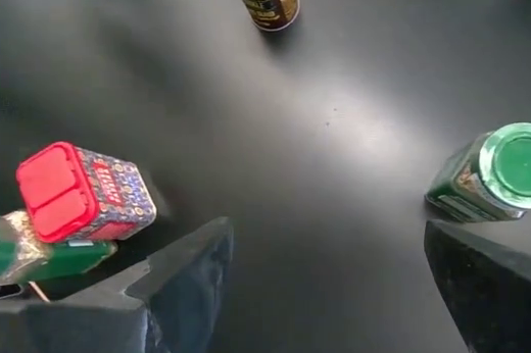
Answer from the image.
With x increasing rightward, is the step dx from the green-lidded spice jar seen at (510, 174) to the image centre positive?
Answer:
no
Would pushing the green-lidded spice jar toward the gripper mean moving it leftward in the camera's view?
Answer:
yes
